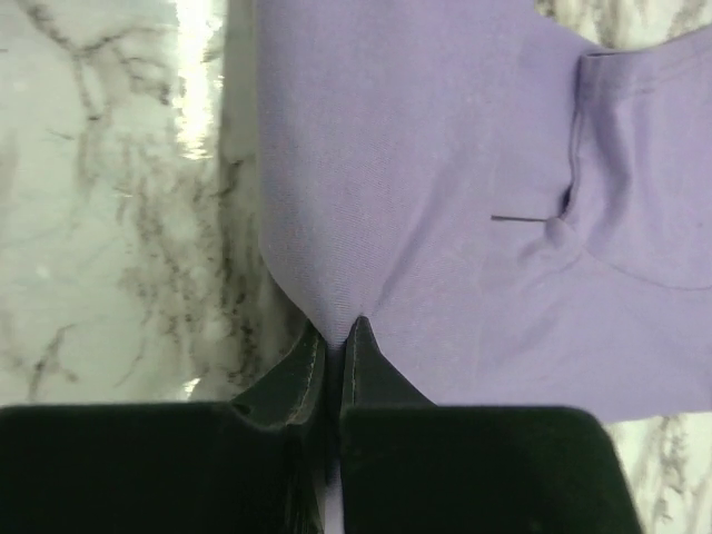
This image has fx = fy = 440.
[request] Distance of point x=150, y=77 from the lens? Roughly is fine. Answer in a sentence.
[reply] Seen from the camera, point x=150, y=77 lies at a depth of 148 mm.
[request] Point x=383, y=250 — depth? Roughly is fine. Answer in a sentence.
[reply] The distance from the camera to point x=383, y=250 is 168 mm.
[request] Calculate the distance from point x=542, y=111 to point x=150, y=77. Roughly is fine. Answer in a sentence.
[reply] Taking depth into account, point x=542, y=111 and point x=150, y=77 are 180 mm apart.
